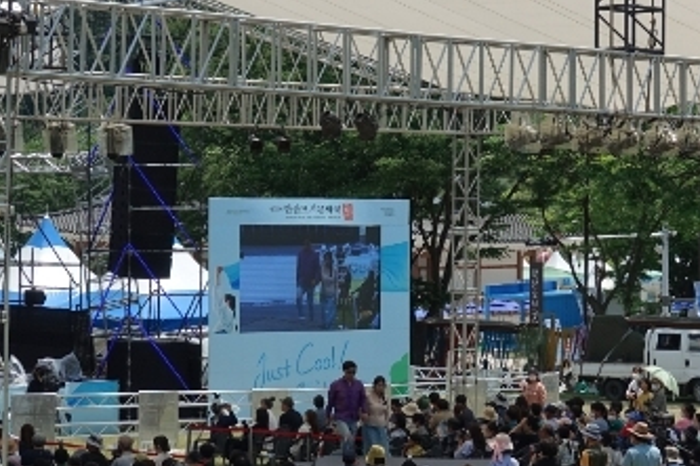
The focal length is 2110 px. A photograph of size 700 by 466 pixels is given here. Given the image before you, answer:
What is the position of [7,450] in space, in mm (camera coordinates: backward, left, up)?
(-15564, 2538, -1612)

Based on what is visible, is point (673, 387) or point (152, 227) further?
point (673, 387)

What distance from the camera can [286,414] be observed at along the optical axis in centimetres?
2322

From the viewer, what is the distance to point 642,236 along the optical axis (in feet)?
169

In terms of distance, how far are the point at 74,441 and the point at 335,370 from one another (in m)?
3.68

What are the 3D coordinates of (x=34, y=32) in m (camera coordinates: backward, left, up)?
(-15.84, 2.38, 1.52)

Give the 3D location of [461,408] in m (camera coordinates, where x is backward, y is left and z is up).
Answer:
(-22.84, -1.20, -1.89)

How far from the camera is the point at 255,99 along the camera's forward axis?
29066mm

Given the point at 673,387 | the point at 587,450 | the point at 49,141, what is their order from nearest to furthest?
the point at 587,450
the point at 49,141
the point at 673,387

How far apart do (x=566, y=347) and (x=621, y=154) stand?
74.4 feet

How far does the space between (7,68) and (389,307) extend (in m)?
13.8

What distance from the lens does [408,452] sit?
20719 millimetres

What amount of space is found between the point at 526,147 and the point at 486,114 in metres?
5.36

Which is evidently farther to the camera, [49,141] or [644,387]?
[644,387]

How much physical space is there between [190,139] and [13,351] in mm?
17058

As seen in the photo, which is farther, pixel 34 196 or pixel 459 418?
pixel 34 196

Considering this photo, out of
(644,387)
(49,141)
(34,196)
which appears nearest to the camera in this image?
(49,141)

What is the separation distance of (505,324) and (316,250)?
22.3 meters

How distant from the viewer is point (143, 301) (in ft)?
120

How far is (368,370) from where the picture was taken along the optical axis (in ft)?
94.5

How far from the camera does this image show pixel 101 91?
88.1 ft

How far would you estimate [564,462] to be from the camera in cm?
2016

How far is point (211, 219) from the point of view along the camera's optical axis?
2655cm
